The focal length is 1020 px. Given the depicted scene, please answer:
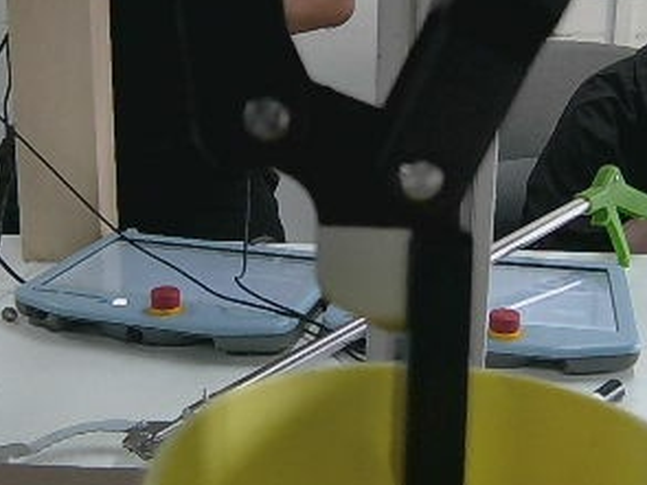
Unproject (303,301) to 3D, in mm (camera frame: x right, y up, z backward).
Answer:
(-20, -58, -1026)

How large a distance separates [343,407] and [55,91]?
3.468ft

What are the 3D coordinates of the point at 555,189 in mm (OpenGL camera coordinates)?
(365, 83, -1598)

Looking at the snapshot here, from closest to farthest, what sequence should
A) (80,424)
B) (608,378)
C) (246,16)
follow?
1. (246,16)
2. (80,424)
3. (608,378)

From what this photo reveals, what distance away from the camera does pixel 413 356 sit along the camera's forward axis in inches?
5.83

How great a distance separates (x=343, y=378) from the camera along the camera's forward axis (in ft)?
0.513

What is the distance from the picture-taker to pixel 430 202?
14.2 cm

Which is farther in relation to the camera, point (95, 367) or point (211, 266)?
point (211, 266)

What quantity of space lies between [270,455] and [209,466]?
1.2 centimetres

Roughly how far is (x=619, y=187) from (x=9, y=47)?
72.2 centimetres

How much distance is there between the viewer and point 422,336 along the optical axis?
5.82 inches

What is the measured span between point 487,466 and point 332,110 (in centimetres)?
6.0

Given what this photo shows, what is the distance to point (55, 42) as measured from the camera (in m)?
1.133

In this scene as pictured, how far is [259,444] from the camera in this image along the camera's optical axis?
0.488 feet

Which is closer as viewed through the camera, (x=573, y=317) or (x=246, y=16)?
(x=246, y=16)

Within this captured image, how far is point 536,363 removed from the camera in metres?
0.944

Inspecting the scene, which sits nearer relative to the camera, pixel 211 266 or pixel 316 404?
pixel 316 404

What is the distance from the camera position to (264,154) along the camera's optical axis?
0.473 feet

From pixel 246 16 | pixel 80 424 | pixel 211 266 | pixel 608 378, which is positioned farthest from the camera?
pixel 211 266

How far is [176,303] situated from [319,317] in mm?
137

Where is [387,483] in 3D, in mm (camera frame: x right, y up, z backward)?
(10, -36, -158)

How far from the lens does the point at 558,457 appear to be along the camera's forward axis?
0.506ft

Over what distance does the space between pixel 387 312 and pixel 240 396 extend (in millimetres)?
24
